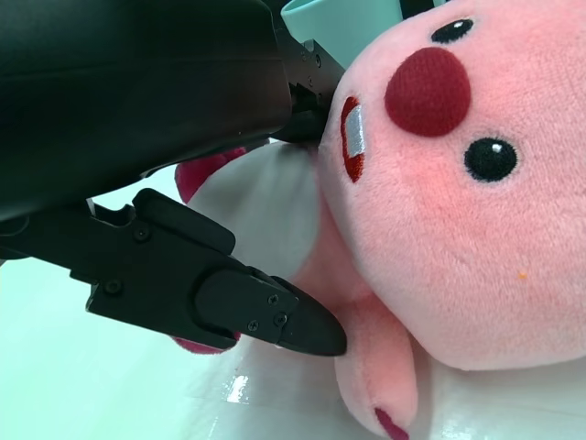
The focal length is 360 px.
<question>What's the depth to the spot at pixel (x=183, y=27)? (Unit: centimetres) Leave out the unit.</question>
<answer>6.7</answer>
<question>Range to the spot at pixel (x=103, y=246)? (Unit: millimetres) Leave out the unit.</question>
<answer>74</answer>
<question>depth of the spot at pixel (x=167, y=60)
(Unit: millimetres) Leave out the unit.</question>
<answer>65</answer>
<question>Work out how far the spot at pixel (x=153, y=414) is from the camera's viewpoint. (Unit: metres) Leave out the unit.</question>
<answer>0.150</answer>
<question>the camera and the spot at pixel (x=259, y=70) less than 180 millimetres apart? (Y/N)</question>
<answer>Y</answer>
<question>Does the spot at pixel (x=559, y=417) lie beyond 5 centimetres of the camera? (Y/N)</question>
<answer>Y</answer>
